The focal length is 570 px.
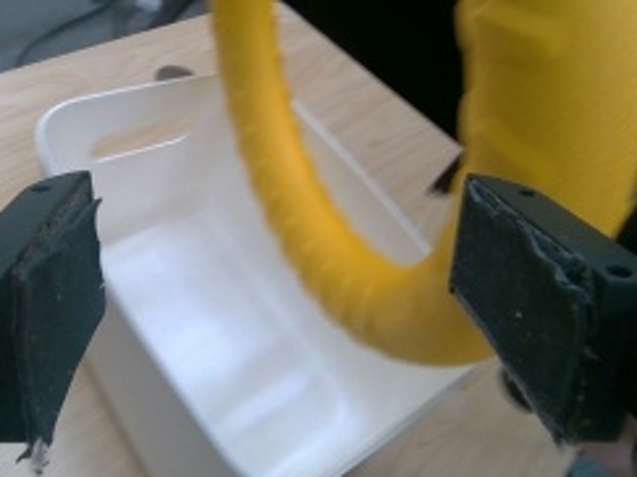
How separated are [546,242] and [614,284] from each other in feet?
0.041

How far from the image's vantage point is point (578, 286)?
3.17 inches

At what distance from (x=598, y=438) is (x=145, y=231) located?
0.421 metres

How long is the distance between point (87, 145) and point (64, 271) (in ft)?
0.999

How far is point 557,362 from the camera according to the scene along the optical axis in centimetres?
8.4

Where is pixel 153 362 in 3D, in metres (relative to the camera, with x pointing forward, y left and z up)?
(0.259, 0.077, -0.058)

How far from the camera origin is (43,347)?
7.6 centimetres

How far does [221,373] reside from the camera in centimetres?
42.0

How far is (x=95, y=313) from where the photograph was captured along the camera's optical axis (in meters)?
0.099

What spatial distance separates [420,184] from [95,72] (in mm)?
371

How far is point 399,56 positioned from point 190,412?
142.2 centimetres

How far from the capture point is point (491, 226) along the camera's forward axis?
100mm

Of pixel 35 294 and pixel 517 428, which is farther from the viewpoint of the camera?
pixel 517 428

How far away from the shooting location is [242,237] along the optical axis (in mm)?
493

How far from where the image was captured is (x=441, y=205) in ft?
2.103

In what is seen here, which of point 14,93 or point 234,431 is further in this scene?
point 14,93

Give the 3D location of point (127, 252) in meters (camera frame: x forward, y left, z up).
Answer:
(0.446, 0.155, -0.012)

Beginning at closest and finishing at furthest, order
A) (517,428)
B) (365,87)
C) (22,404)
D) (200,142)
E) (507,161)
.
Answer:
1. (22,404)
2. (507,161)
3. (200,142)
4. (517,428)
5. (365,87)

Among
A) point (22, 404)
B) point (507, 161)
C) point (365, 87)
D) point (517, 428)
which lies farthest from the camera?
point (365, 87)

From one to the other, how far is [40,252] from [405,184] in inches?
22.92

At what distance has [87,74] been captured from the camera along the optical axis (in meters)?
0.558

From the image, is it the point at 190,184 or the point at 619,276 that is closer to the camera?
the point at 619,276

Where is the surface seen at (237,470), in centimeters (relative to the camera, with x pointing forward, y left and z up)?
(24.9, 3.6, -10.1)
